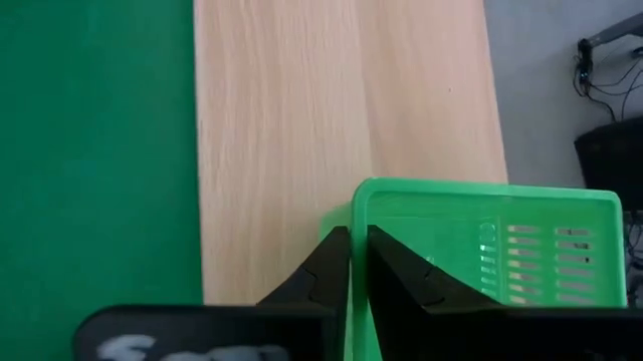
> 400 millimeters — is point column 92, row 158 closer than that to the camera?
yes
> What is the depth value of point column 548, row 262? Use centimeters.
16.0
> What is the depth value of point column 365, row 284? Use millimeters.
96
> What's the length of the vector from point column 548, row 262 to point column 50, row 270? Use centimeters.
31.2
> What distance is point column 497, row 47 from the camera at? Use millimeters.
1680
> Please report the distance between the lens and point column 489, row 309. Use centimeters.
4.0
